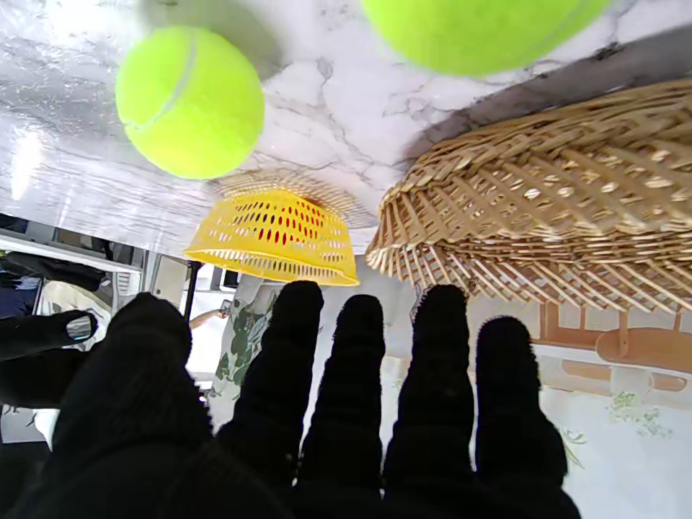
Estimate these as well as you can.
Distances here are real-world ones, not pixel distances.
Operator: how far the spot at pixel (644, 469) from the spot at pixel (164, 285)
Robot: 1368 millimetres
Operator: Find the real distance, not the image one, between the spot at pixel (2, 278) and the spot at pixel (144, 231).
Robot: 1715 millimetres
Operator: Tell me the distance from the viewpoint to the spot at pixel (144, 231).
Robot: 699 millimetres
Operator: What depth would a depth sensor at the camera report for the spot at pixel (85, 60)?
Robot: 216 millimetres
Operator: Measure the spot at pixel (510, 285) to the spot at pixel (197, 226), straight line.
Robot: 449 millimetres
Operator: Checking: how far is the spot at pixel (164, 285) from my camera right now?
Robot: 1383 millimetres
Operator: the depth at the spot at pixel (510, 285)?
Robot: 372 millimetres
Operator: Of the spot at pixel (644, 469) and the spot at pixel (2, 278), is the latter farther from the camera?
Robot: yes
